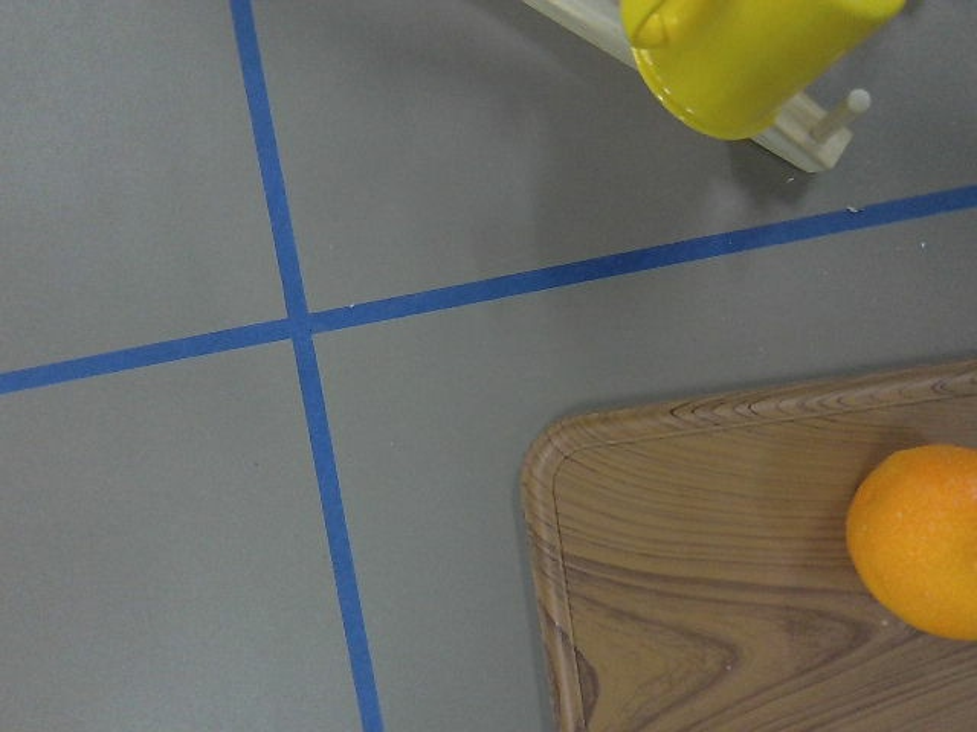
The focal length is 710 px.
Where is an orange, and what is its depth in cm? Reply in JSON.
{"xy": [910, 529], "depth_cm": 26.8}
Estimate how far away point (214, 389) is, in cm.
34.6
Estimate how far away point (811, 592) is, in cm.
31.9
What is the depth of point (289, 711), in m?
0.35
